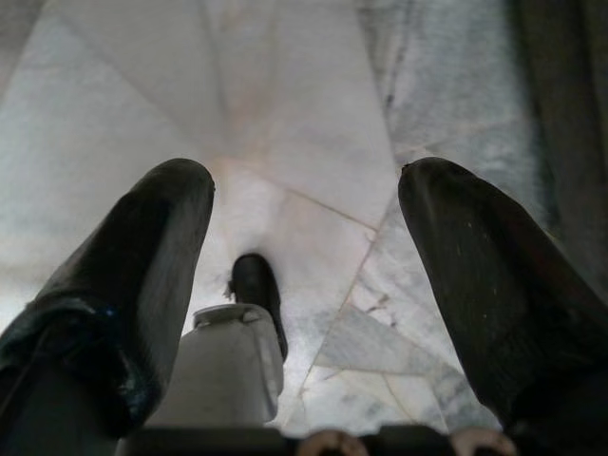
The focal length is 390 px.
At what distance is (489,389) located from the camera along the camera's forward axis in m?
0.070

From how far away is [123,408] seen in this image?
64 mm

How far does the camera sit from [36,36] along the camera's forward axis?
599 mm

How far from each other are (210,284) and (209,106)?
291mm

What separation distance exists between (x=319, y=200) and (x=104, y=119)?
37.2cm

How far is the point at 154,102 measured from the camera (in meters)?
0.615

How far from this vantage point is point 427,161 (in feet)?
0.315

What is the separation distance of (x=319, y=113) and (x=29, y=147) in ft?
1.546

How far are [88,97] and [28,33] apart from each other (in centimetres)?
13.0

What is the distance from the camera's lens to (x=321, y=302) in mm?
658

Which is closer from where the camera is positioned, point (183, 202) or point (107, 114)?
point (183, 202)

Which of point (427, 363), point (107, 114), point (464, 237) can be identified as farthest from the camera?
point (427, 363)

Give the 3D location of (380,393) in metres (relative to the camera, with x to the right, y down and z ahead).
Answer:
(0.134, 0.302, 0.679)

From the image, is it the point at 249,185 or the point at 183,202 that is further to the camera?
the point at 249,185

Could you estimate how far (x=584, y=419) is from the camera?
6.3 centimetres

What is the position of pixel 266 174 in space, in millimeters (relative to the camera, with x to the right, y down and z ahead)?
(-64, -81, 633)

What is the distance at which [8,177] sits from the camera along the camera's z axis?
61.4 cm

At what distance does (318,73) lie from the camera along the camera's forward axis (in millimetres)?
626

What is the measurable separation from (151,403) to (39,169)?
2.267 ft

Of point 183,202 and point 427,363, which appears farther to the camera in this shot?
point 427,363

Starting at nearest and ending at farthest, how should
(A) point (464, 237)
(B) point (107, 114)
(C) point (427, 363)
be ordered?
(A) point (464, 237)
(B) point (107, 114)
(C) point (427, 363)

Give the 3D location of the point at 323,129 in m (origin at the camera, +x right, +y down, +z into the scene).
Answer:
(0.030, -0.155, 0.633)

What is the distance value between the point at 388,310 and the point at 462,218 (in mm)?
622
